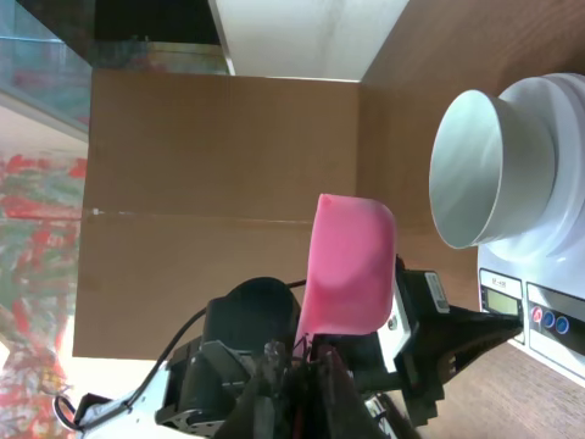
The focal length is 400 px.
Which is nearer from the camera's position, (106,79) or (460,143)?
(460,143)

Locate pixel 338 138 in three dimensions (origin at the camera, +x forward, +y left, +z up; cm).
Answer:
(112.8, -13.2, 23.2)

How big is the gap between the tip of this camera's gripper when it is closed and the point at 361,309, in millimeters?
22

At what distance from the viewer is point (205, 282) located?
3.679ft

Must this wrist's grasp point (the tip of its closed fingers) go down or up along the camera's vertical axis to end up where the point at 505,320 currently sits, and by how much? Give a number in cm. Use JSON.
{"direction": "down", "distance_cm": 4.2}

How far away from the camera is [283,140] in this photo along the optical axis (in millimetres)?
1128

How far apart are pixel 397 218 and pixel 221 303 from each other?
1.671 feet

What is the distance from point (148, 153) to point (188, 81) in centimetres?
23.4

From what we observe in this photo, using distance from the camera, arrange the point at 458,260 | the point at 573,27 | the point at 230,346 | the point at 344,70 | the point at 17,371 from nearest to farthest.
the point at 230,346 → the point at 573,27 → the point at 458,260 → the point at 344,70 → the point at 17,371

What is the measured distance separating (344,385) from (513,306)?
0.321 meters

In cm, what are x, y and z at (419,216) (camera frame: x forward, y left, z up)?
(61.8, -20.2, 0.5)

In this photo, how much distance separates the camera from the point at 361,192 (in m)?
1.057

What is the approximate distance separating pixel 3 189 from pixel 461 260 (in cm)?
299.7

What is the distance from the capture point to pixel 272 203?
1.125 m

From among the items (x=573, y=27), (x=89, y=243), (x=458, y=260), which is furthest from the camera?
(x=89, y=243)

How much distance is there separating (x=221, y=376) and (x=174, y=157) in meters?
0.924

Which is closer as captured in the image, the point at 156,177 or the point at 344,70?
the point at 344,70

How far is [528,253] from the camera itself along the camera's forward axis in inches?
11.43

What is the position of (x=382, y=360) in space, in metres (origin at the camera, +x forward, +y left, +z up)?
(0.290, -0.067, -0.104)

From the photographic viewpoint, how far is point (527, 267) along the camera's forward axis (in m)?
0.309

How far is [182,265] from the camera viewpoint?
112.2 cm

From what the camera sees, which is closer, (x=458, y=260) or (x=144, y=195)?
(x=458, y=260)

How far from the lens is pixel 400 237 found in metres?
0.712

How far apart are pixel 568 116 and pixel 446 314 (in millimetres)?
152

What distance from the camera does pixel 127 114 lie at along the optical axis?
113.1 centimetres

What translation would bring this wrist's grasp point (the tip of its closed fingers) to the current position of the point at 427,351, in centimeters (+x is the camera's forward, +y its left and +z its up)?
(17.8, -9.1, -5.8)

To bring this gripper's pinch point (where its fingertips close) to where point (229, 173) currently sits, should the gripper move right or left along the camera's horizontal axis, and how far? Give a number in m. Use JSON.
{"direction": "left", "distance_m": 0.179}
